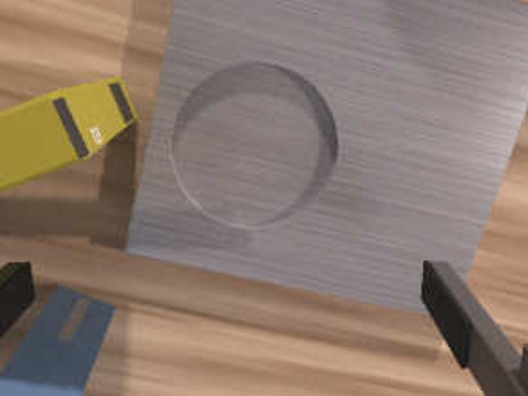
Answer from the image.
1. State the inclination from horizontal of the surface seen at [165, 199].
0°.
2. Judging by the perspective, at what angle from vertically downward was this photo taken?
15°.
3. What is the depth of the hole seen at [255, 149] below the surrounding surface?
0.4 centimetres.
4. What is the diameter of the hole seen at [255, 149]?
4.6 centimetres.
